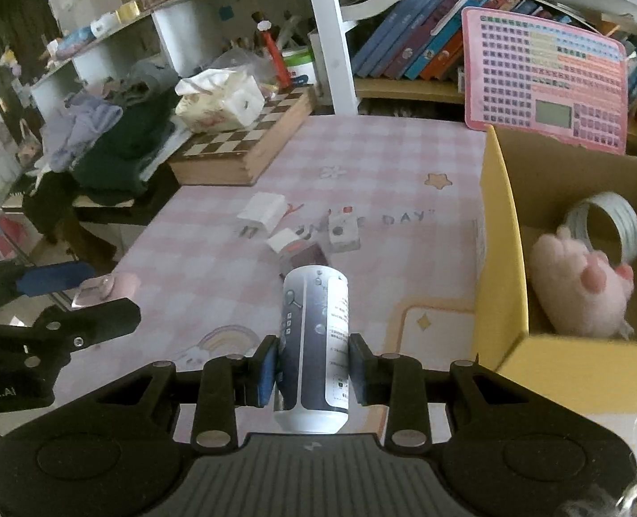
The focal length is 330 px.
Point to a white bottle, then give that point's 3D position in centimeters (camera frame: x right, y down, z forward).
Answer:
(315, 345), at (-0.1, 3.2, 11.9)

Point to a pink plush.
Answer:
(576, 287)

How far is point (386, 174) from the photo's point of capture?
1.397ft

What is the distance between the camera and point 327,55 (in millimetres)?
494

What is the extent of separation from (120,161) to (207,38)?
0.493 metres

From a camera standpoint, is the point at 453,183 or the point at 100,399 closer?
the point at 100,399

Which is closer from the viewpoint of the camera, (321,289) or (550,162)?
(321,289)

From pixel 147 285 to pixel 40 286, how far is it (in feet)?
0.683

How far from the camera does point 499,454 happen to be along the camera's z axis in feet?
0.153

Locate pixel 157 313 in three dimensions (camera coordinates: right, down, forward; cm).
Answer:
(-17.7, 6.0, 33.3)

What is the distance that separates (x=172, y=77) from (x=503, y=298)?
67.1 cm

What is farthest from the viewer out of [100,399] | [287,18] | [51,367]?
[287,18]

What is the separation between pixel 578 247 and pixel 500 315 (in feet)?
0.351

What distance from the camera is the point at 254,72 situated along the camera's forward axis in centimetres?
56.3

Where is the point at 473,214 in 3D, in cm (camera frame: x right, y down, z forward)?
(17.7, -5.1, 35.2)

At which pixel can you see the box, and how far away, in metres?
[500,252], 0.202 metres

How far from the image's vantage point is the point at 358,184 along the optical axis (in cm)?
42.1

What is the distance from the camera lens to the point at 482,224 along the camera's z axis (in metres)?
0.284

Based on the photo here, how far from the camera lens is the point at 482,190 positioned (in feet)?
0.953

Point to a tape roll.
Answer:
[607,225]

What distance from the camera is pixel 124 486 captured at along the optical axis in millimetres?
37
